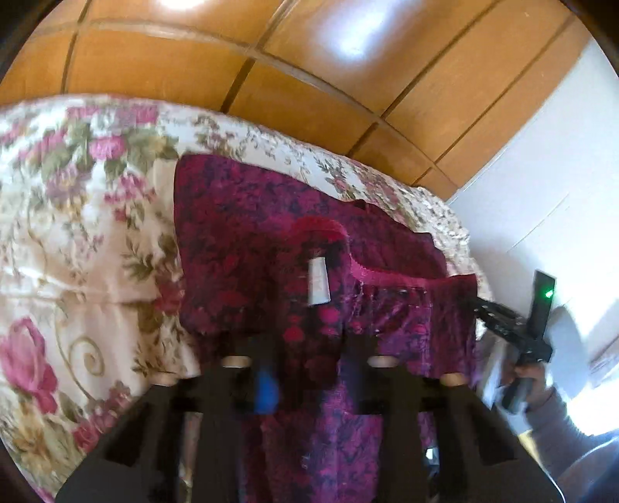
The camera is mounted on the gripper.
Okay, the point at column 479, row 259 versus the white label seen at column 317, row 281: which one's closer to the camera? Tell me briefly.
The nearer one is the white label seen at column 317, row 281.

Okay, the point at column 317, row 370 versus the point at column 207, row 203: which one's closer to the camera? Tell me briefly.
The nearer one is the point at column 317, row 370.

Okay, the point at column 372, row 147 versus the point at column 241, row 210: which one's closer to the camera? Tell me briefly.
The nearer one is the point at column 241, row 210.

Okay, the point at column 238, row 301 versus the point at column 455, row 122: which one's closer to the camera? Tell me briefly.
The nearer one is the point at column 238, row 301.

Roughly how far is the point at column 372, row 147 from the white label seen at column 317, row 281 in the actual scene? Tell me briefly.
roughly 68.5 cm

